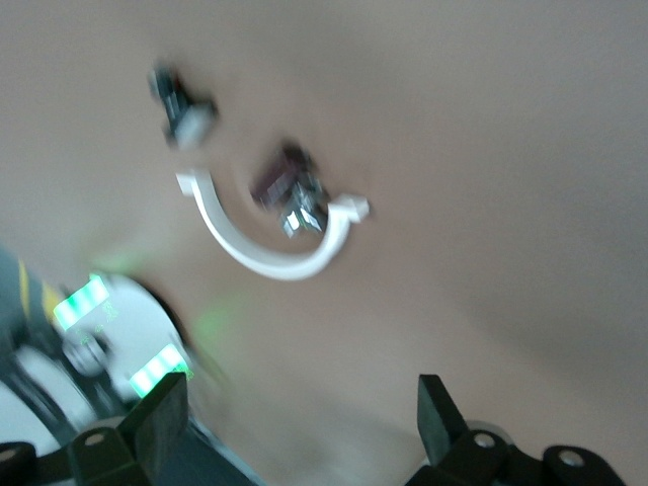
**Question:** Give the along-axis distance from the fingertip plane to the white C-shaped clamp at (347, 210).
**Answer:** 17.4 cm

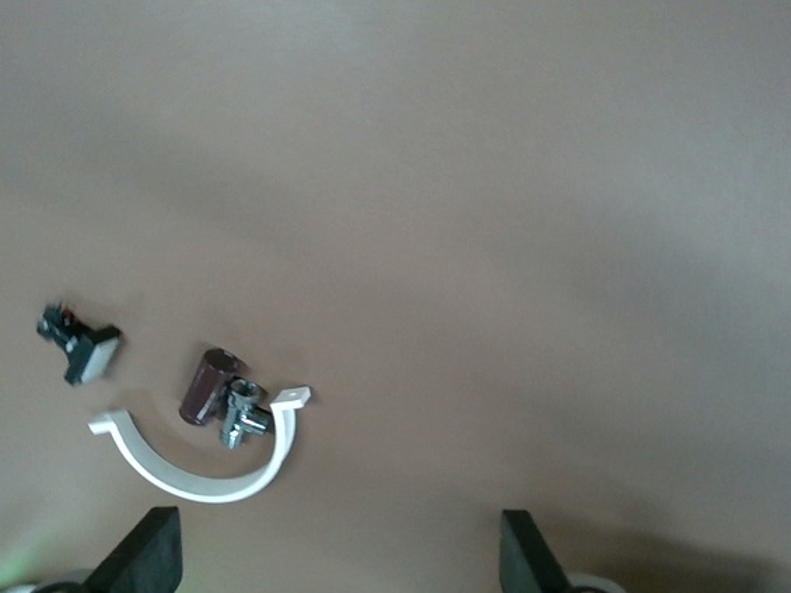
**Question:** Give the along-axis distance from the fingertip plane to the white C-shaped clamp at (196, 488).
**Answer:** 31.0 cm

